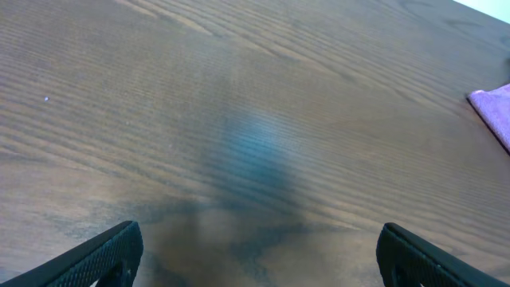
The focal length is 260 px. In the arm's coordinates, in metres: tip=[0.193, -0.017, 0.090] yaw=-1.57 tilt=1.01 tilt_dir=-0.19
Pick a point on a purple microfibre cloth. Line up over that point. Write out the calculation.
Purple microfibre cloth: at (489, 102)
Going straight down, the gripper lands at: (213, 262)
Gap right in the image ≈ 0.362 m
Gap up in the image ≈ 0.212 m
Image right, in the arm's axes = (cos(yaw), sin(yaw)) = (cos(-1.57), sin(-1.57)) = (0.001, -1.000)
Image up, in the arm's axes = (-sin(yaw), cos(yaw)) = (1.000, 0.001)
Move = gap right · image right + gap up · image up = 0.362 · (0.001, -1.000) + 0.212 · (1.000, 0.001) = (0.212, -0.362) m
Target = tip + move = (0.193, -0.017) + (0.212, -0.362) = (0.405, -0.379) m
Distance to move = √(0.212² + (-0.362)²) = 0.420 m
Already lined up (within 0.02 m)? 0.420 ≥ 0.02, so no
